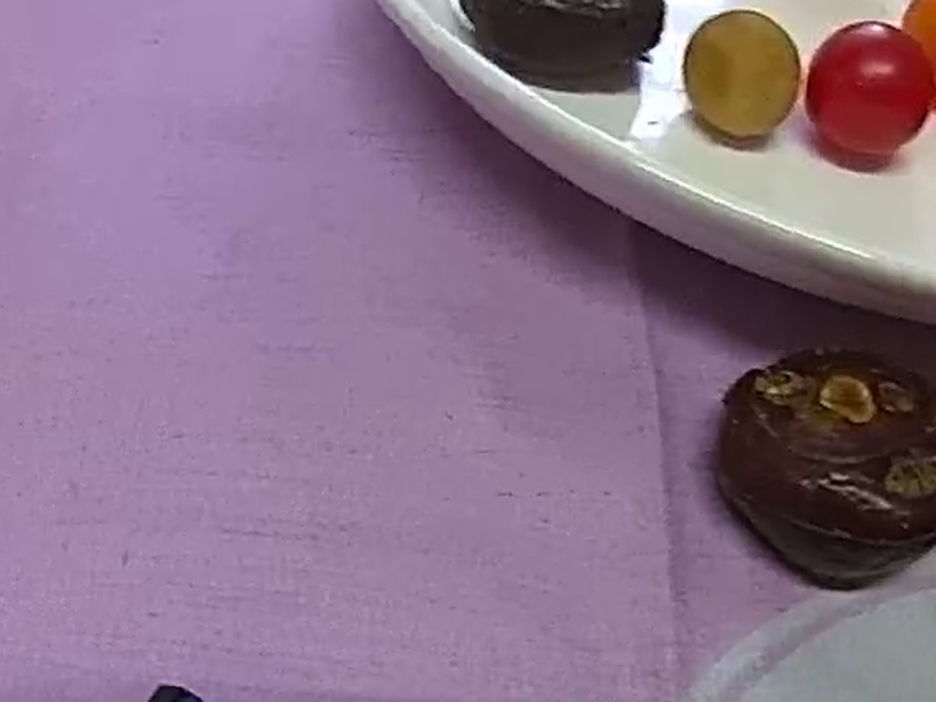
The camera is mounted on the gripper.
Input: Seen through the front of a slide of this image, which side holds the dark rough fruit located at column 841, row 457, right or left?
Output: right
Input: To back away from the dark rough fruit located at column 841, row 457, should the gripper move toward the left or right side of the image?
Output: left
